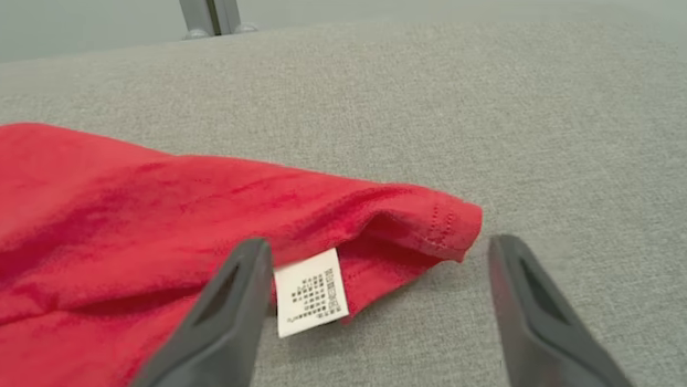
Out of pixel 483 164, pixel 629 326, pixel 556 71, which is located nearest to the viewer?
pixel 629 326

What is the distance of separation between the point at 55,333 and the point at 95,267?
0.027m

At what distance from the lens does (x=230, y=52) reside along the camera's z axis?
1.365ft

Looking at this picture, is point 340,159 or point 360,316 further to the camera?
point 340,159

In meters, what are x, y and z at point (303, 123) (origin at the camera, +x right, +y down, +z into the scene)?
(-0.022, -0.039, 0.313)

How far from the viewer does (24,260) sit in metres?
0.208

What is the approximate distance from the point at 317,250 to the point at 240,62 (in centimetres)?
23.2

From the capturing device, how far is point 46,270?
0.209 meters

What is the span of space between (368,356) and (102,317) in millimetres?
99

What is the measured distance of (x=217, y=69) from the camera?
38.7cm

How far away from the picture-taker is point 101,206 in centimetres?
21.5

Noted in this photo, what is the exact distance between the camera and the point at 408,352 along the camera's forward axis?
0.194 m

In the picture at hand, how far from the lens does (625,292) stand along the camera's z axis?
8.16 inches

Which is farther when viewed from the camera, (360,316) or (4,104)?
(4,104)

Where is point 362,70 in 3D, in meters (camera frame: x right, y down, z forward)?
(0.013, -0.081, 0.365)

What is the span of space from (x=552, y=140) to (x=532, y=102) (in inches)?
1.67

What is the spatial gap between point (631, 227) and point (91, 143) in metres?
0.240

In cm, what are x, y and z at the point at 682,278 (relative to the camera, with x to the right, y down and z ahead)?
(13.4, 3.4, 21.1)

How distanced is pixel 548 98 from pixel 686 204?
104 millimetres

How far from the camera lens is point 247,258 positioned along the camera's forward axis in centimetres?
10.1

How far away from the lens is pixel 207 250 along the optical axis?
20.4cm

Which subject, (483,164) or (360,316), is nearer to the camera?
(360,316)

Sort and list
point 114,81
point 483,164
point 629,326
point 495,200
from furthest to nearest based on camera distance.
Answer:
point 114,81 → point 483,164 → point 495,200 → point 629,326
